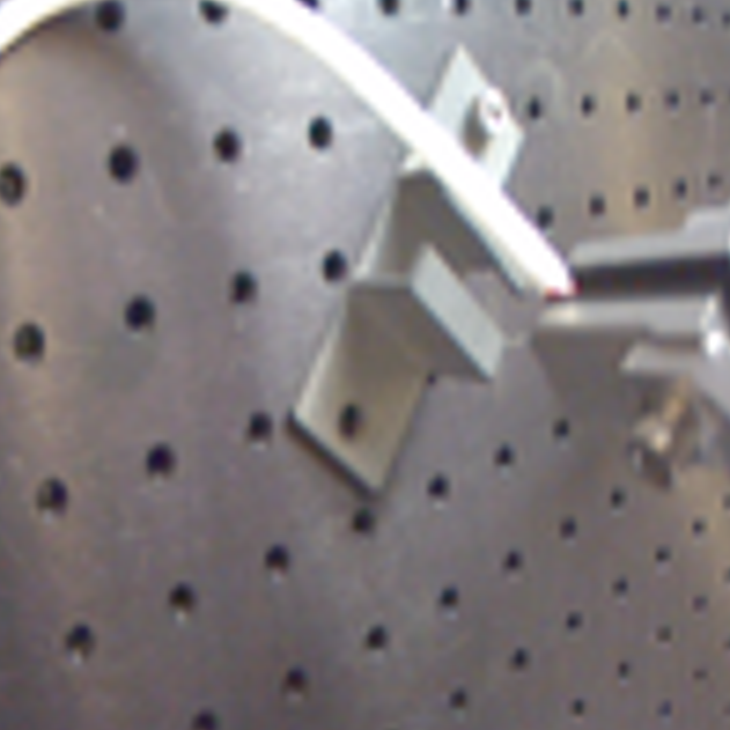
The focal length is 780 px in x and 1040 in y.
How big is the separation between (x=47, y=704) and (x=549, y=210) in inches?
6.56

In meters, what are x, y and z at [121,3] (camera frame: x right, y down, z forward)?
(-0.052, -0.057, 0.153)

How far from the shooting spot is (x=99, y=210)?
5.97 inches

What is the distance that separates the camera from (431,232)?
18.8cm

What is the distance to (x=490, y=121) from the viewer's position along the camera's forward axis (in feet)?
0.647

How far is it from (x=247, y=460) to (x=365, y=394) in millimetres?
31

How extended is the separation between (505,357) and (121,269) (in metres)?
0.108

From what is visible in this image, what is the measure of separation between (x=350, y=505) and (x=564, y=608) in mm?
85

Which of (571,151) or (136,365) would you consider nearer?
(136,365)

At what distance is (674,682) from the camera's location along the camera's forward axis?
0.271 metres

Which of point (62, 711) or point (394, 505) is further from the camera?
point (394, 505)

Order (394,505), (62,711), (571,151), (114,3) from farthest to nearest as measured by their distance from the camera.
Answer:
(571,151)
(394,505)
(114,3)
(62,711)

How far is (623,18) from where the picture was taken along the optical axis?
24.2 cm

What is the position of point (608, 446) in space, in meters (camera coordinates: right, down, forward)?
(0.078, 0.020, 0.240)

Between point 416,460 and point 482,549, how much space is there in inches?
1.23

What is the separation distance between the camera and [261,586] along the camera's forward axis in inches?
6.90

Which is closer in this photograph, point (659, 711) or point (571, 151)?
point (571, 151)

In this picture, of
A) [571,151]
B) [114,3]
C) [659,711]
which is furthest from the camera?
[659,711]

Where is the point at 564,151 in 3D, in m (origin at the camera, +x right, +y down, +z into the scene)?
(0.059, -0.048, 0.224)

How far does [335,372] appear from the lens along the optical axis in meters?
0.180

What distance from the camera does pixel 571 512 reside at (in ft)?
0.761

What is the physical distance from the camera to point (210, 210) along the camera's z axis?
0.541 ft
